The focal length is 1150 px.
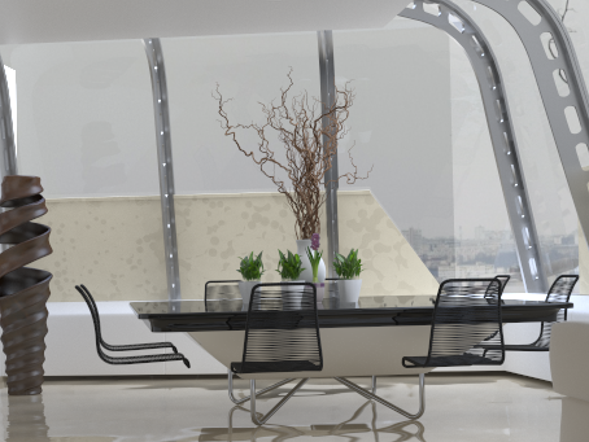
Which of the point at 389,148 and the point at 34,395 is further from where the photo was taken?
the point at 389,148

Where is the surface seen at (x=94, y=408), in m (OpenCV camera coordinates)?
(-1.47, 1.38, 8.36)

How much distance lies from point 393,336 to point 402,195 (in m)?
4.05

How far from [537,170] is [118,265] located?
13.2ft

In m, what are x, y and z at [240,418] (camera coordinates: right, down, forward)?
(-0.36, 1.32, 7.67)

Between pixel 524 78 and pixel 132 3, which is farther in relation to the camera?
pixel 524 78

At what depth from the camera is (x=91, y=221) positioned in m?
10.9

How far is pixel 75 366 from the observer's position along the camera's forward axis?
1064cm

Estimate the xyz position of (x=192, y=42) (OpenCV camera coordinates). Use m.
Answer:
(-0.92, -1.61, 10.38)

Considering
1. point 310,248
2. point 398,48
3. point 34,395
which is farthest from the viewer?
point 398,48

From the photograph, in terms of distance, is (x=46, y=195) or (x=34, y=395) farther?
(x=46, y=195)

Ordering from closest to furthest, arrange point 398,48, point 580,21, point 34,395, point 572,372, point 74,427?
point 572,372 < point 74,427 < point 580,21 < point 34,395 < point 398,48

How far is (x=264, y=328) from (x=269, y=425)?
1.46 meters

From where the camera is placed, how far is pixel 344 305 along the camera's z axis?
7.04 m

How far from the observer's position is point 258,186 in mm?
10818

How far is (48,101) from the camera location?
35.4 feet

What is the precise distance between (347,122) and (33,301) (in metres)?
3.29

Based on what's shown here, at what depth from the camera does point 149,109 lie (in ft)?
35.2

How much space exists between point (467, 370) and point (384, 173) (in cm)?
196

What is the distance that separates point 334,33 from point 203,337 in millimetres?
4406

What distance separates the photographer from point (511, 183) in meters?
10.6

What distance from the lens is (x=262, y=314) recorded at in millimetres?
6297

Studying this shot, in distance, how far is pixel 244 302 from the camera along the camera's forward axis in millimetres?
7933
